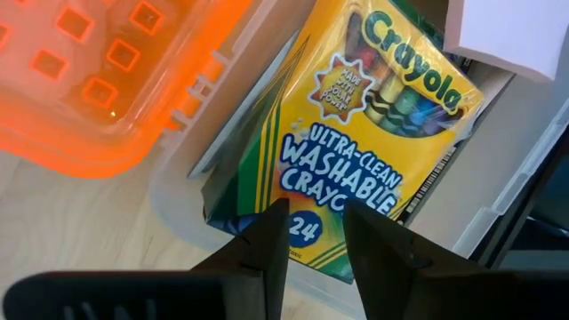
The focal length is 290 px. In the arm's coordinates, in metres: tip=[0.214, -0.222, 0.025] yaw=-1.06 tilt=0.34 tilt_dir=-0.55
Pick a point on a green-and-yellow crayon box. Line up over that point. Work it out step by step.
Green-and-yellow crayon box: pixel (373, 152)
Spot straight below the gripper: (313, 213)
Offset right in the picture: about 0.021 m
Offset up in the picture: about 0.024 m
Picture right, in the arm's axes = (cos(yaw), sin(yaw)) = (cos(-1.06), sin(-1.06)) = (0.489, -0.872)
Picture up, in the arm's axes = (-sin(yaw), cos(yaw)) = (0.872, 0.489)
Move = offset right * picture right + offset up * picture up = 0.021 * (0.489, -0.872) + 0.024 * (0.872, 0.489) = (0.031, -0.007) m
Goal = tip + move = (0.214, -0.222) + (0.031, -0.007) = (0.245, -0.229) m
Distance to move = sqrt(0.031^2 + (-0.007)^2) = 0.032 m
Lined up before moving (within 0.02 m)? 0.032 >= 0.02, so no
